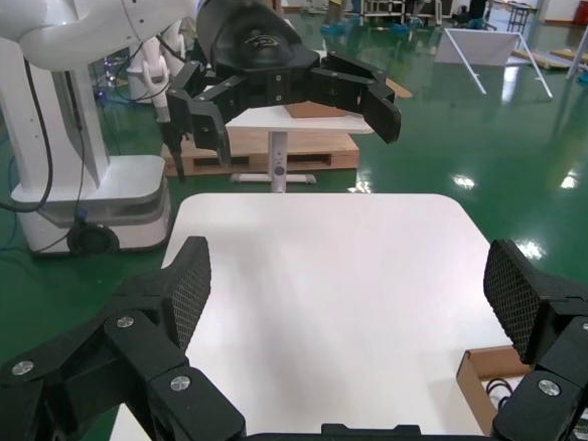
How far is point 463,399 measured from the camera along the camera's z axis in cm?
51.1

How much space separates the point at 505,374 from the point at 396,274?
0.742 feet

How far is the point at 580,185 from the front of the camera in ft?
8.28

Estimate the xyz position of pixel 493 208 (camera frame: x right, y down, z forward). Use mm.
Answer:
(1093, -63, 2325)

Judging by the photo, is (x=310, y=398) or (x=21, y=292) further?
(x=21, y=292)

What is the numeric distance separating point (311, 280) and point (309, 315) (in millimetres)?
76

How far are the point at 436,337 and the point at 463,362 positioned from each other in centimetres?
7.4

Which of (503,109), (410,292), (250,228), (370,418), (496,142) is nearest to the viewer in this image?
(370,418)

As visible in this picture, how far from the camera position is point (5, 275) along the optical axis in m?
1.86

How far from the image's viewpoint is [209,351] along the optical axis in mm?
588

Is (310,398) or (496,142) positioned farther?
(496,142)

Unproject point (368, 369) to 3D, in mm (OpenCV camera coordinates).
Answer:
(95, 190, 554)

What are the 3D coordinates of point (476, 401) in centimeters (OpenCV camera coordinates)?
(21.2, 21.0, 49.2)

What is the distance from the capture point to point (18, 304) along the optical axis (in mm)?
1717

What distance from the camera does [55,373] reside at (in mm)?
93

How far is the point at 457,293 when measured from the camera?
0.66 metres

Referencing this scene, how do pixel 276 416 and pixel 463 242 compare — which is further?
pixel 463 242

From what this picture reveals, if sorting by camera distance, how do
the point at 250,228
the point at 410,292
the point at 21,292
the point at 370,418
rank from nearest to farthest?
the point at 370,418
the point at 410,292
the point at 250,228
the point at 21,292

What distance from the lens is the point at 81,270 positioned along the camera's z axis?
1.88m

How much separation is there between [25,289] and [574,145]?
3.36 m

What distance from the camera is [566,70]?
15.325ft

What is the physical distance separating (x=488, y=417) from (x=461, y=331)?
14.4cm

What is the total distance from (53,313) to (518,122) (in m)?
3.29
